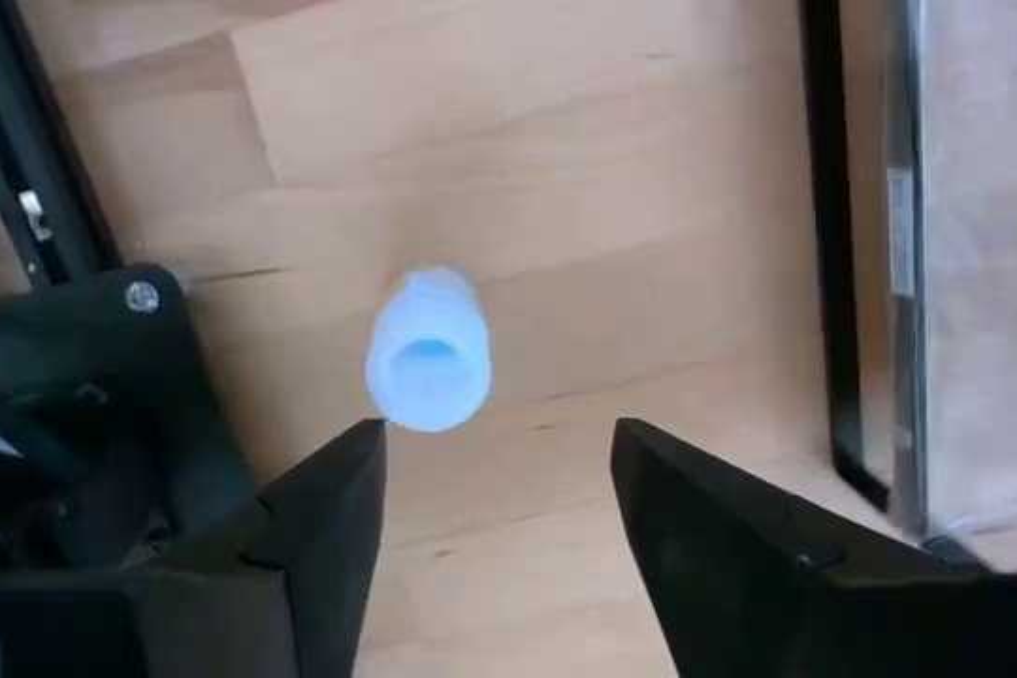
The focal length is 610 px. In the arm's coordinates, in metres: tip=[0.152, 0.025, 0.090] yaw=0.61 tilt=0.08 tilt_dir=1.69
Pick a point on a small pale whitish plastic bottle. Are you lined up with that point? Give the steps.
Small pale whitish plastic bottle: pixel (428, 370)
Where the gripper would land: (475, 372)
Gap right in the image ~ -0.012 m
Gap up in the image ~ 0.001 m
Image right, in the arm's axes = (cos(yaw), sin(yaw)) = (cos(0.61), sin(0.61)) = (0.820, 0.573)
Image up, in the arm's axes = (-sin(yaw), cos(yaw)) = (-0.573, 0.820)
Move = gap right * image right + gap up * image up = -0.012 * (0.820, 0.573) + 0.001 * (-0.573, 0.820) = (-0.010, -0.006) m
Goal = tip + move = (0.152, 0.025) + (-0.010, -0.006) = (0.142, 0.019) m
Length of the move = sqrt((-0.010)**2 + (-0.006)**2) = 0.012 m
Lined up (within 0.02 m)? 0.012 < 0.02, so yes
